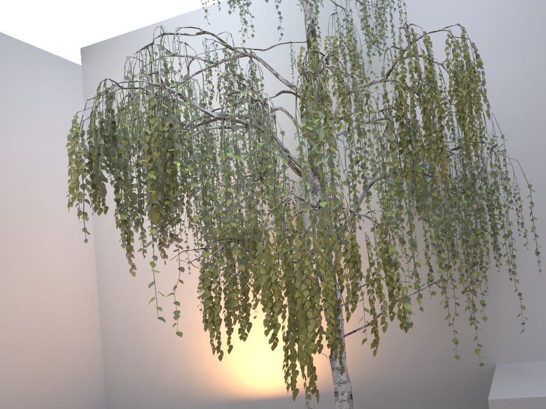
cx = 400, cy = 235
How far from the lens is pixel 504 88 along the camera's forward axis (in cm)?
292

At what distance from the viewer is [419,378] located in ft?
9.88

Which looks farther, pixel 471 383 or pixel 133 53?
pixel 133 53

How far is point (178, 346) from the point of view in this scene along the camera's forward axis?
11.6 ft

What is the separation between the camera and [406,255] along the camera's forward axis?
274 cm

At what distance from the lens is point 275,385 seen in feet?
10.8

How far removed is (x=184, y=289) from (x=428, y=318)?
1.97 metres

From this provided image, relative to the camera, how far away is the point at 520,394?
7.29 feet

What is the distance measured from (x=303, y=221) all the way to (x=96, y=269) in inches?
76.8

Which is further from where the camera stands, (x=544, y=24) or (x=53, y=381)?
(x=53, y=381)

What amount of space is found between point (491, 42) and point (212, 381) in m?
3.16

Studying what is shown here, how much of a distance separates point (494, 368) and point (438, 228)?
138 cm

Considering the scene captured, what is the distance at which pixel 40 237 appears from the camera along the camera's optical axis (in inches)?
133

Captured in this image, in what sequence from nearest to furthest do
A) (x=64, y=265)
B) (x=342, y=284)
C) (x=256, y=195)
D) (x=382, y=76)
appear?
(x=342, y=284), (x=256, y=195), (x=382, y=76), (x=64, y=265)

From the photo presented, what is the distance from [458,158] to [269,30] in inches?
72.2

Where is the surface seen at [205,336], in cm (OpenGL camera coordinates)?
(-149, -79, -347)

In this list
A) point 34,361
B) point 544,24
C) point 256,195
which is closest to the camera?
point 256,195

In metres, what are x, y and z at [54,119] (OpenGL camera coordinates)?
(-2.79, 0.93, -3.60)

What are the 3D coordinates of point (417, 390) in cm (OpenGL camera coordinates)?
(14, -105, -301)

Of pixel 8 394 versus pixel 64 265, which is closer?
pixel 8 394

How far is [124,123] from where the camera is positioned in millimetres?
2035

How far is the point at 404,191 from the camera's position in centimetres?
200

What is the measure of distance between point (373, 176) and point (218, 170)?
0.82 meters
